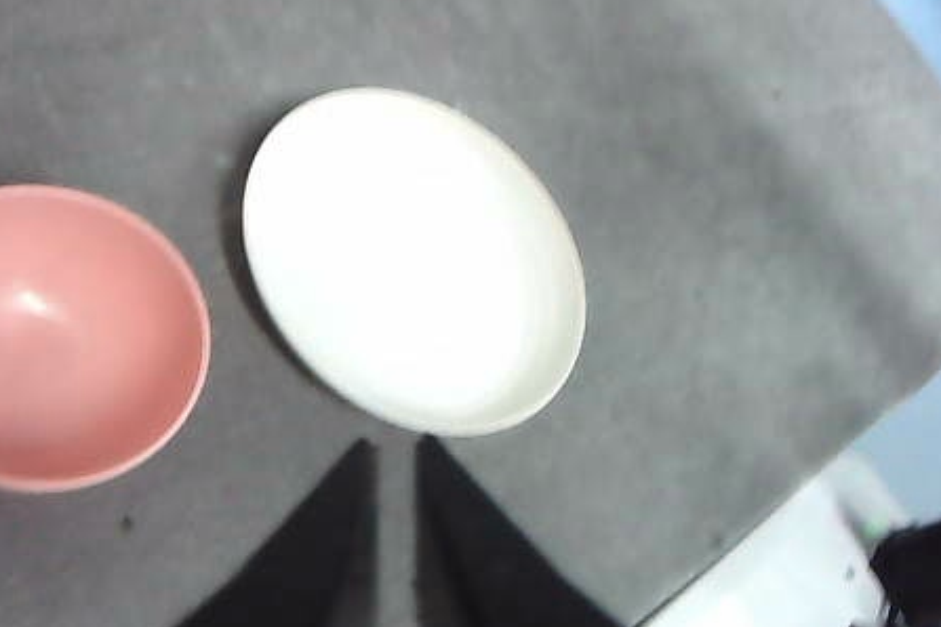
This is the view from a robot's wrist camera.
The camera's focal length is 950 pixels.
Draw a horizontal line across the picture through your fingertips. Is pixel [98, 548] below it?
Yes.

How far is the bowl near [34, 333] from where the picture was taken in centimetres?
40.1

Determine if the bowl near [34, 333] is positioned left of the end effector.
Yes.

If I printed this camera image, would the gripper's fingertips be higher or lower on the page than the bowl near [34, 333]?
Lower.

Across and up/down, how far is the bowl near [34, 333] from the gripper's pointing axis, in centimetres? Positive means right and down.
-15.3, 10.7

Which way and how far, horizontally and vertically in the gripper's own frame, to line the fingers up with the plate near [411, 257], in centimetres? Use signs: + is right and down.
0.6, 12.2

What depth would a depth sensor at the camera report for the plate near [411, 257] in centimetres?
52.0

